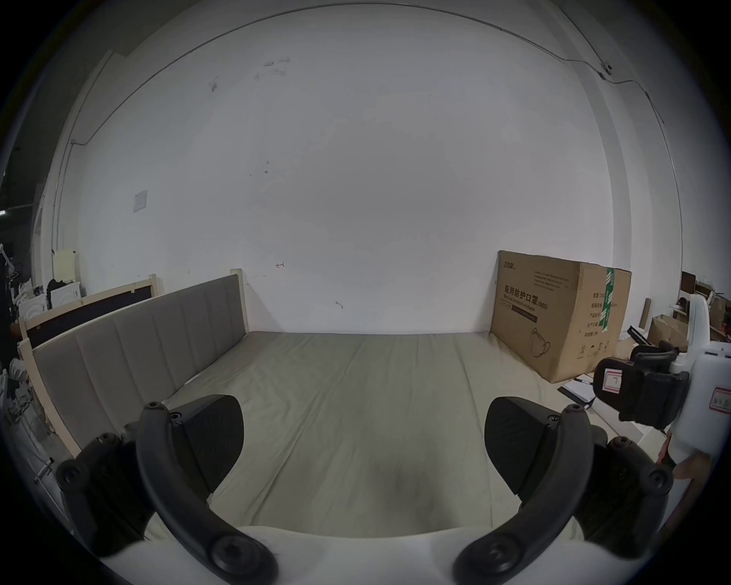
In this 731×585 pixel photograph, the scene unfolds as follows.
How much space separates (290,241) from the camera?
1.115m

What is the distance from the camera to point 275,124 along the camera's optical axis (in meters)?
0.955

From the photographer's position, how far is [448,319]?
1.197 m

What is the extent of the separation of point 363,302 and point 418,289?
0.307 m

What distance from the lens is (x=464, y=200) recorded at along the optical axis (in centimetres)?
105.4

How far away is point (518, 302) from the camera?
3.053 ft

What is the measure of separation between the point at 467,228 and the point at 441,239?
0.173 m

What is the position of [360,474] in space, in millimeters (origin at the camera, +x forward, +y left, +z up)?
(381, 11, -412)

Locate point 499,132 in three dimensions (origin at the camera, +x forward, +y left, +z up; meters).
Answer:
(0.937, -0.826, 0.993)

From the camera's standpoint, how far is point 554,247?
1.091 meters

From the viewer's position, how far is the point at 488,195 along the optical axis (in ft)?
3.412

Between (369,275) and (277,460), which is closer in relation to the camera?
(277,460)

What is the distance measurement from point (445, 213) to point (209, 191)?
4.658 feet

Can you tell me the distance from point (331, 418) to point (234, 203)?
1.216m

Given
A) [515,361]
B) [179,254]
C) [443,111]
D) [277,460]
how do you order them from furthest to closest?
[179,254] > [443,111] > [515,361] > [277,460]

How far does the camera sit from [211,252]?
1.121 m

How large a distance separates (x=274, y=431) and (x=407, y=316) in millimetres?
888

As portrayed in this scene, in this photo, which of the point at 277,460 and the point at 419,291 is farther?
the point at 419,291

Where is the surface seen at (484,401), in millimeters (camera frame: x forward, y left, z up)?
(602, -399, -364)

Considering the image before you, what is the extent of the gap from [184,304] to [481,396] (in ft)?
3.809

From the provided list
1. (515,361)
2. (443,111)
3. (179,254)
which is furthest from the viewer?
(179,254)

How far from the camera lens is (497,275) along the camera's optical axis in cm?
114.3

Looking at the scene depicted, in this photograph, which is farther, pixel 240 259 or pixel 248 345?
pixel 240 259
